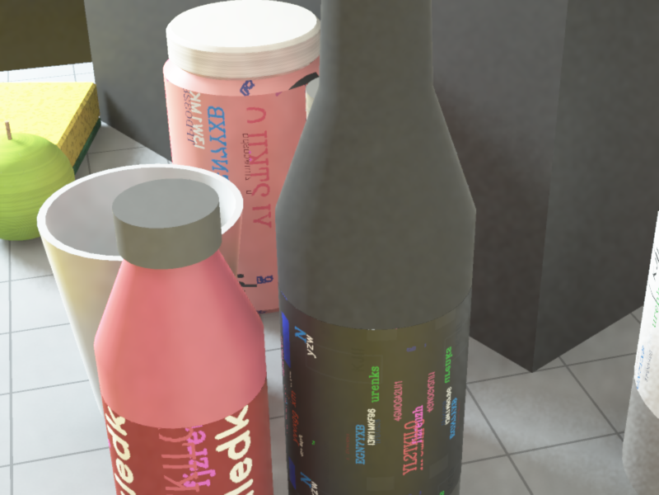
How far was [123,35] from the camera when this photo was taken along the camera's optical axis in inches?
26.14

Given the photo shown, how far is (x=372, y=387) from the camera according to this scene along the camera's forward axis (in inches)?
12.51

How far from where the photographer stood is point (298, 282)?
0.312m

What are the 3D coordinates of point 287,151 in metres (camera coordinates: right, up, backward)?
(-0.018, 0.043, -0.478)

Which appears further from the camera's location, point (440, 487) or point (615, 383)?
point (615, 383)

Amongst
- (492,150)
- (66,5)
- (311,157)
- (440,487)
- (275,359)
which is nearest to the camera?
(311,157)

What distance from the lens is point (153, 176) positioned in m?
0.457

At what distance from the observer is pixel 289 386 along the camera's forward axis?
1.112ft

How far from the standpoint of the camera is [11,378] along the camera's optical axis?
482 mm

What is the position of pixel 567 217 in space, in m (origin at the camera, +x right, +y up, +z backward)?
(0.099, 0.013, -0.449)

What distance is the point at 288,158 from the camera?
1.576 feet

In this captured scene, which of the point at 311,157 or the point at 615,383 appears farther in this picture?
the point at 615,383

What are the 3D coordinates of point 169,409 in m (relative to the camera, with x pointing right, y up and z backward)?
(-0.046, -0.046, -0.308)

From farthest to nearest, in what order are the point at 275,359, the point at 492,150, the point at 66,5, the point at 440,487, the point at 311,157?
1. the point at 66,5
2. the point at 275,359
3. the point at 492,150
4. the point at 440,487
5. the point at 311,157

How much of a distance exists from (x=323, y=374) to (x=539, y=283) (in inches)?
6.44

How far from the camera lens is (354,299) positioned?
303mm

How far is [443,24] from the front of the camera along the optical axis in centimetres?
44.7

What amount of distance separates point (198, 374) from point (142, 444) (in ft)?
0.102

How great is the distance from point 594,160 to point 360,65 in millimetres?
192

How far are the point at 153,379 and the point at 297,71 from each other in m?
0.205

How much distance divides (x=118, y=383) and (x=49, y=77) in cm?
53.9

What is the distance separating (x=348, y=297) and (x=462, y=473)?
14.9 centimetres

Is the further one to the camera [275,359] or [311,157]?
[275,359]
